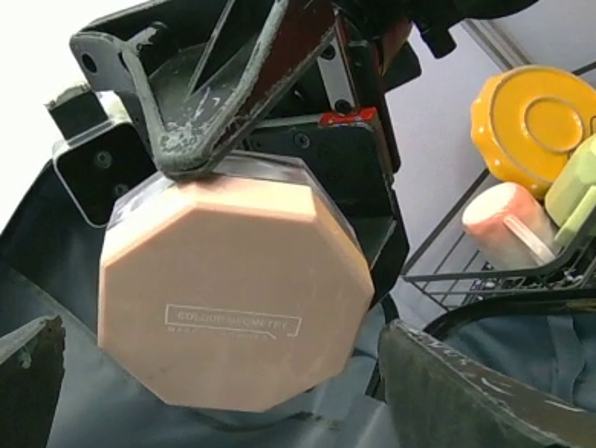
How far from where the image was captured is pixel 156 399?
0.565 m

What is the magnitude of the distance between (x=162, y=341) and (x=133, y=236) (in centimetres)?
3.0

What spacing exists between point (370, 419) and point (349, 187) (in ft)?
1.414

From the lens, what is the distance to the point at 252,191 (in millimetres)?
131

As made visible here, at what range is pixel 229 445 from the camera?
1.978 feet

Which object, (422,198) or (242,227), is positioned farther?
(422,198)

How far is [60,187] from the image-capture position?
572mm

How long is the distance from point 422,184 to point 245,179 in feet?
2.419

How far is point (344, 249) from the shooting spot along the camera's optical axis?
0.136 metres

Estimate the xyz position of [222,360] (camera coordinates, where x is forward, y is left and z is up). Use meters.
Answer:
(0.148, 0.019, -0.034)

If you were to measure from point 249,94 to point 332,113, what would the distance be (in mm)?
71

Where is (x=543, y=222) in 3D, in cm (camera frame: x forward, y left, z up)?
(72.1, -28.0, 0.1)

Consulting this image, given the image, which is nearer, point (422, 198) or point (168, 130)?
point (168, 130)

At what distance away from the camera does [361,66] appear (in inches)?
8.05

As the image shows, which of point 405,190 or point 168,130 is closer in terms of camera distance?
point 168,130

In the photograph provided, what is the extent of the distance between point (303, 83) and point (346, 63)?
0.070 feet

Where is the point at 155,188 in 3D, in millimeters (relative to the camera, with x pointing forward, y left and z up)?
(138, 34, 8)

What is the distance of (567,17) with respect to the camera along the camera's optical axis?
33.30 inches

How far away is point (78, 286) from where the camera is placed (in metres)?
0.580

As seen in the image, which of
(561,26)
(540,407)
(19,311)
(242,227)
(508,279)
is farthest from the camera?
(561,26)

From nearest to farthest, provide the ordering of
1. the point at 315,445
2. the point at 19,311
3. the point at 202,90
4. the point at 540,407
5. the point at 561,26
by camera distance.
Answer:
1. the point at 540,407
2. the point at 202,90
3. the point at 19,311
4. the point at 315,445
5. the point at 561,26

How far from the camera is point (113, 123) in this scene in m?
0.264

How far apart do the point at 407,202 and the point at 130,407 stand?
46.4 cm
